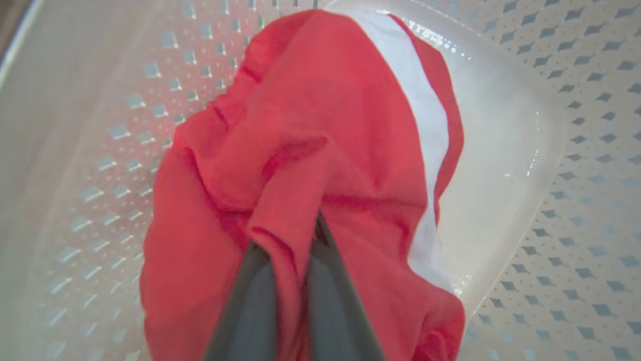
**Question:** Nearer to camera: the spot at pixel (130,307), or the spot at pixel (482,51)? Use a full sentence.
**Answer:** Of the spot at pixel (130,307) and the spot at pixel (482,51), the one in front from the camera's view is the spot at pixel (130,307).

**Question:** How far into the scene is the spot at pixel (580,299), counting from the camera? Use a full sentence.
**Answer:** The spot at pixel (580,299) is at a depth of 0.143 meters.

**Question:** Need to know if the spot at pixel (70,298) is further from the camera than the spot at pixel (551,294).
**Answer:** No.

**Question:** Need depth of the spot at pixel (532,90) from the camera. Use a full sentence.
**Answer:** The z-distance from the camera to the spot at pixel (532,90) is 0.193 meters.

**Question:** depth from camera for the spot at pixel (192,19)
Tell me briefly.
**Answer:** The depth of the spot at pixel (192,19) is 0.117 meters.

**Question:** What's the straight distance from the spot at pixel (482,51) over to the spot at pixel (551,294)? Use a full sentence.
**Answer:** Measured point to point, the spot at pixel (482,51) and the spot at pixel (551,294) are 0.144 meters apart.

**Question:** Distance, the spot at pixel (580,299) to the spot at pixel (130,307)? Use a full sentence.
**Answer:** The distance separating the spot at pixel (580,299) and the spot at pixel (130,307) is roughly 0.220 meters.

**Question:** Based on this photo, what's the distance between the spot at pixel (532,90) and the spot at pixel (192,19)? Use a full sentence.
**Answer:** The real-world distance between the spot at pixel (532,90) and the spot at pixel (192,19) is approximately 0.200 meters.

